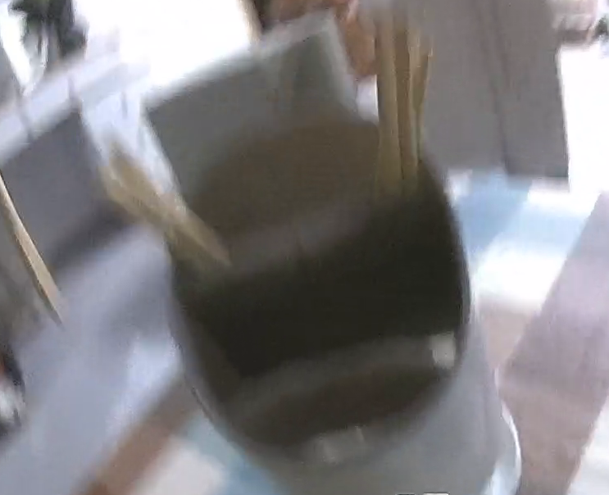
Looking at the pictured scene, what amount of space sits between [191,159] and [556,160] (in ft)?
2.637

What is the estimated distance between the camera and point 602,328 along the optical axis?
278 mm

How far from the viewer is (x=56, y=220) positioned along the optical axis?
2.074m

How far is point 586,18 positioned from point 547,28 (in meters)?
1.794

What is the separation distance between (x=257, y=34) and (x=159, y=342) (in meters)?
1.985

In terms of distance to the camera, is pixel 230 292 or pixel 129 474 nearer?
pixel 230 292

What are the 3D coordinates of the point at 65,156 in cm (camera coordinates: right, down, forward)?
(-100.6, -42.7, 192.9)

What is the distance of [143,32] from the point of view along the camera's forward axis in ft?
7.021

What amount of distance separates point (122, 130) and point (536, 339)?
1806 millimetres

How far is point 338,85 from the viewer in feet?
4.319

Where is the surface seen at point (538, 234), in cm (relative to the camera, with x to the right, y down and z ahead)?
(18.8, -1.6, 38.3)

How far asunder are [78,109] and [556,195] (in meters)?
1.701

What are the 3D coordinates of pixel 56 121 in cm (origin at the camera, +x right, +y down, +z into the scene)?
(-94.6, -51.9, 170.8)

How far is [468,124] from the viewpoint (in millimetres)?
903

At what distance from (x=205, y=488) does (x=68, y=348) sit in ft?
4.096

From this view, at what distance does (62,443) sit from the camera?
3.327 feet

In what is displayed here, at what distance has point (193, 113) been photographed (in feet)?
3.591

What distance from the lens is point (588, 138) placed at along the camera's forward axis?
1.264 meters

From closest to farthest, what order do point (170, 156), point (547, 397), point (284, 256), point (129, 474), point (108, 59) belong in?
point (284, 256)
point (547, 397)
point (129, 474)
point (170, 156)
point (108, 59)

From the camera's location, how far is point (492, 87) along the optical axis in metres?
0.855

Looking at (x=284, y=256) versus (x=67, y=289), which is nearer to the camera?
(x=284, y=256)

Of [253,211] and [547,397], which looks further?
[547,397]

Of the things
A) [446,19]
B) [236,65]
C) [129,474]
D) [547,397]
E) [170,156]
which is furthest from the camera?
[170,156]
